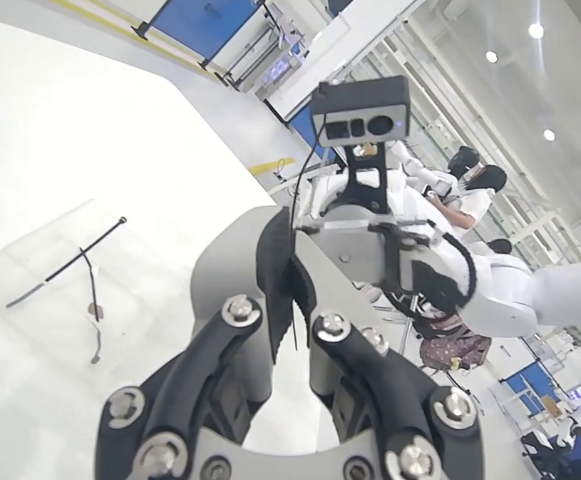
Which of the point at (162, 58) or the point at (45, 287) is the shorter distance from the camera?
point at (45, 287)
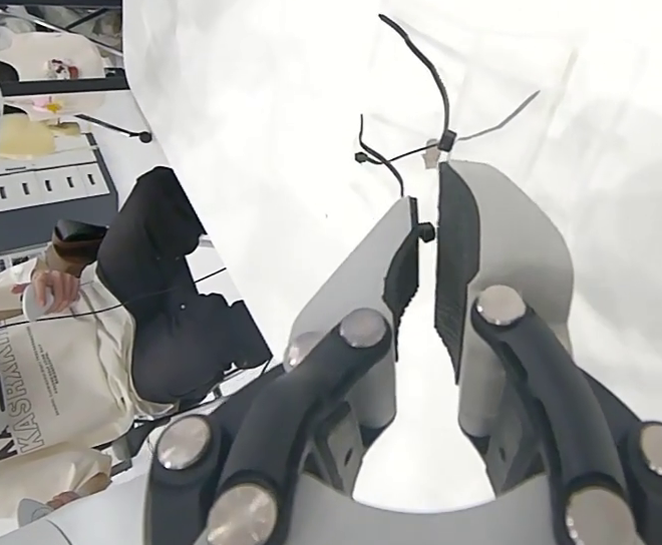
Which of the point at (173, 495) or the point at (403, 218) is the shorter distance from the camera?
point at (173, 495)
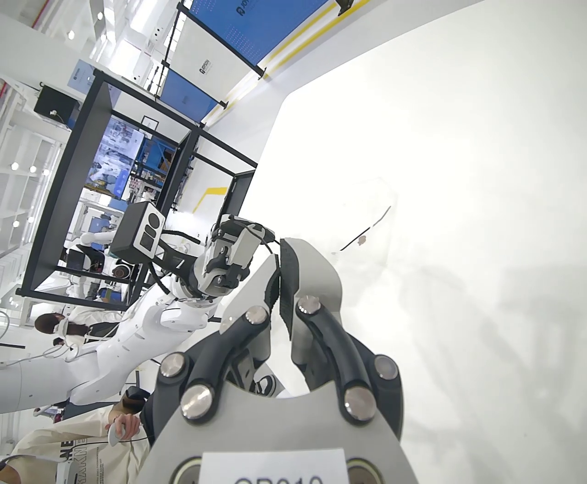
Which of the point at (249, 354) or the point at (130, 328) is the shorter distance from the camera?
point at (249, 354)
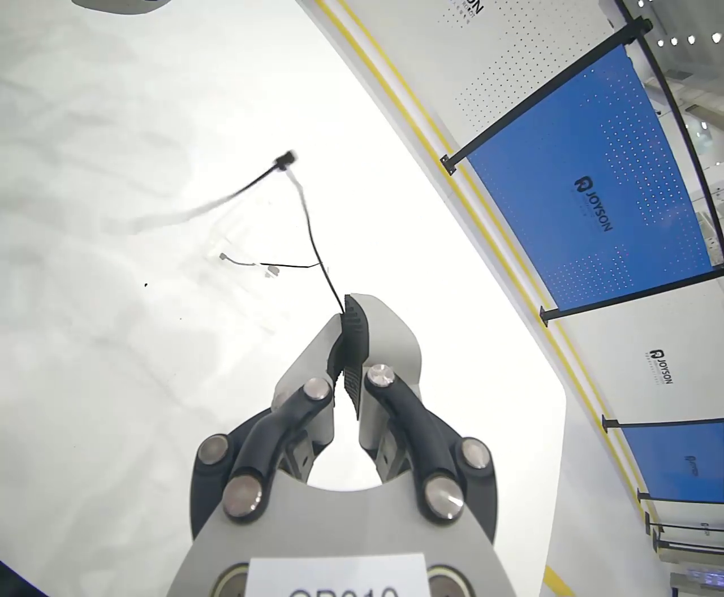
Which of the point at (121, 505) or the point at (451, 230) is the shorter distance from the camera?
point at (121, 505)
